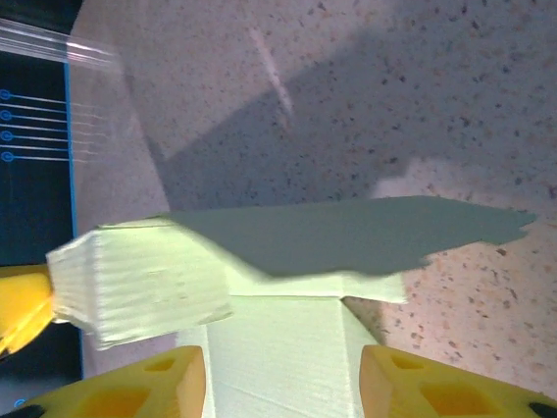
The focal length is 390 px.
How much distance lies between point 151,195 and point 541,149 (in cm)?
31.9

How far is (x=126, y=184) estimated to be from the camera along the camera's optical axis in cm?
42.6

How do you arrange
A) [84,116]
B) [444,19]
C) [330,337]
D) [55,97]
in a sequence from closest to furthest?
[444,19] → [330,337] → [84,116] → [55,97]

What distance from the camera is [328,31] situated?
0.595ft

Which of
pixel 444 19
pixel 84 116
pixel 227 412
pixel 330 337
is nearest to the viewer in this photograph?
pixel 444 19

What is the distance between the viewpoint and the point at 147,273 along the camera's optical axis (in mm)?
125

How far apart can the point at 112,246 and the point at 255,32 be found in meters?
0.163

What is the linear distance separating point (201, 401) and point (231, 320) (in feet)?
0.541

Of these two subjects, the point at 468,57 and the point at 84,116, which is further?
the point at 84,116

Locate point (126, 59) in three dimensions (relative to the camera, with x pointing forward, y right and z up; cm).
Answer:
(41.7, -16.5, 16.1)

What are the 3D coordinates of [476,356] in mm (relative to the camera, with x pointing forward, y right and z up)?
(128, 67, -50)

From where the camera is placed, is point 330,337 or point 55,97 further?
point 55,97

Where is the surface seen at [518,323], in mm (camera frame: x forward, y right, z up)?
(118, 75, -36)

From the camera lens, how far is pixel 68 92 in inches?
28.92

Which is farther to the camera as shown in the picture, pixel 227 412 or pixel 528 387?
pixel 227 412

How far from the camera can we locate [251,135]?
0.232m

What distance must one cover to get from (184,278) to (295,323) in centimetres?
8.8

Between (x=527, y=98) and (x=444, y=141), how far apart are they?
0.091ft

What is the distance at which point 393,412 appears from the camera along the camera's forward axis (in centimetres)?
6.8

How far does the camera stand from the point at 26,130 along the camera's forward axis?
0.695m

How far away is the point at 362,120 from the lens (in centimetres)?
16.6

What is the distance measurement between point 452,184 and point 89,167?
0.546 meters

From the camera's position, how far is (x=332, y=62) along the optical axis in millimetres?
179
